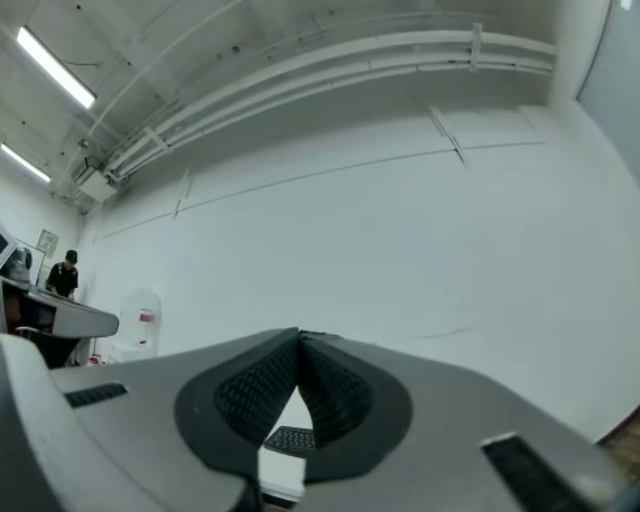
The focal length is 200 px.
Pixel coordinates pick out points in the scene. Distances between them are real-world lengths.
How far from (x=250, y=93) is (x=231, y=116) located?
287 mm

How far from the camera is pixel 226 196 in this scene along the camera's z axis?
5.281 ft

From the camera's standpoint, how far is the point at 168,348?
48.70 inches

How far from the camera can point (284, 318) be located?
112.0cm

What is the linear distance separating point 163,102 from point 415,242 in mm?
3600

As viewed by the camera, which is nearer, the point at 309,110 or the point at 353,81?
the point at 353,81

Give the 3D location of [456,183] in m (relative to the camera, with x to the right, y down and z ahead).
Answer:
(0.914, -0.453, 1.123)

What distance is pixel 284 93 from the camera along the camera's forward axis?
1.307 metres

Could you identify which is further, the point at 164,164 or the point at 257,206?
the point at 164,164

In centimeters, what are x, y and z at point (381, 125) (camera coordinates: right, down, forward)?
(55.3, -109.8, 145.2)

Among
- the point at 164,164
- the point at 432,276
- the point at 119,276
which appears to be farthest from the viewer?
the point at 164,164

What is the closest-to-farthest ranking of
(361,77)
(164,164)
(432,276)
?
(432,276)
(361,77)
(164,164)

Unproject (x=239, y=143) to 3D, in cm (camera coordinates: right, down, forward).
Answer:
(-89.7, -125.8, 187.8)

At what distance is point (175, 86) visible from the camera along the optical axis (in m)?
1.673

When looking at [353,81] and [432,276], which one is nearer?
[432,276]

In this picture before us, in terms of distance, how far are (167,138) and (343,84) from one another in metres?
1.900

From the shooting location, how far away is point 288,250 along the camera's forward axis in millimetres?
1261

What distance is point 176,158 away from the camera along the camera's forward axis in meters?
2.256

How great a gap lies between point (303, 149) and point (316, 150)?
0.446 feet

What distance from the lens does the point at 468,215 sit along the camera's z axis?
1.045 metres

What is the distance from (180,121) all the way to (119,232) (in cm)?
201.8

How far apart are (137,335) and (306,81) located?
8.103 feet

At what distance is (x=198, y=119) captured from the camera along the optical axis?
1468 millimetres
